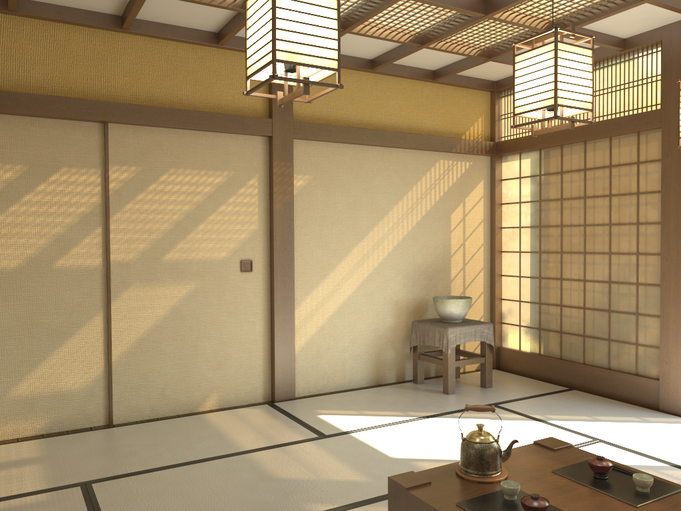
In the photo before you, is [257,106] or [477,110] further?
[477,110]

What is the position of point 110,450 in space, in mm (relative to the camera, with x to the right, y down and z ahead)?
(-1488, 1260, 3820)

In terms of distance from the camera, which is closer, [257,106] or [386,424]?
[386,424]

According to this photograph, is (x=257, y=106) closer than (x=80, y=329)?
No

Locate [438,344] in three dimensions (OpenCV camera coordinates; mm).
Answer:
(868, 786, 5218)

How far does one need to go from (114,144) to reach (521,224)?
388cm

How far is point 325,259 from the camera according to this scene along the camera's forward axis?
524 cm

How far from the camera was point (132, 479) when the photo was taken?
132 inches

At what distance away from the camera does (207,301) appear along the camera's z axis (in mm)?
4722

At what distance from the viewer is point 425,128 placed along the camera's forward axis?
5.77 meters

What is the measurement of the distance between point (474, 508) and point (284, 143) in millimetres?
3468

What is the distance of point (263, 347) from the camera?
196 inches

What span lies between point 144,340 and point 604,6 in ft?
13.4

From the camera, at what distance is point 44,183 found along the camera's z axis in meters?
4.15

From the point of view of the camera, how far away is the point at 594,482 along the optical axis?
243 cm

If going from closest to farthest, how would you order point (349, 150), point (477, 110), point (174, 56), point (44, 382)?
point (44, 382), point (174, 56), point (349, 150), point (477, 110)

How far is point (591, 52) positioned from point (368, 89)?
3.25 m

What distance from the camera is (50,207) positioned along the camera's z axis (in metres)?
4.18

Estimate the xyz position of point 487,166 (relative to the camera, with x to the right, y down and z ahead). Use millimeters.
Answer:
(1534, -929, 6171)

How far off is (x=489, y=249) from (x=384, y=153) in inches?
63.9

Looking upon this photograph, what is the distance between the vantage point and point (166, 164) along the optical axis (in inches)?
179

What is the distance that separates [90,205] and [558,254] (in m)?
4.10

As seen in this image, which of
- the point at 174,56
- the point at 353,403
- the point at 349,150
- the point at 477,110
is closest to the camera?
the point at 174,56
